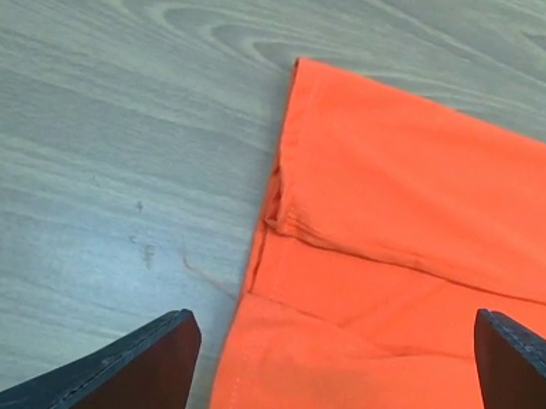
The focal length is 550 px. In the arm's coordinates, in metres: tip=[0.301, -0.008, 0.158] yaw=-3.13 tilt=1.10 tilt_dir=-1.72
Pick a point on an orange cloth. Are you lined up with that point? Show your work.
Orange cloth: at (414, 215)
Where the gripper would land if lowered straight down: (263, 343)
Error right in the picture ≈ 0.085 m
Error up in the picture ≈ 0.074 m
Picture right, in the arm's axes = (cos(yaw), sin(yaw)) = (cos(-3.13), sin(-3.13)) = (-1.000, -0.012)
Picture up, in the arm's axes = (-sin(yaw), cos(yaw)) = (0.012, -1.000)
Move = error right · picture right + error up · picture up = 0.085 · (-1.000, -0.012) + 0.074 · (0.012, -1.000) = (-0.084, -0.075) m
Target = tip + move = (0.301, -0.008) + (-0.084, -0.075) = (0.217, -0.083) m
Distance to move = √((-0.084)² + (-0.075)²) = 0.113 m
Lined up (within 0.02 m)? 0.113 ≥ 0.02, so no
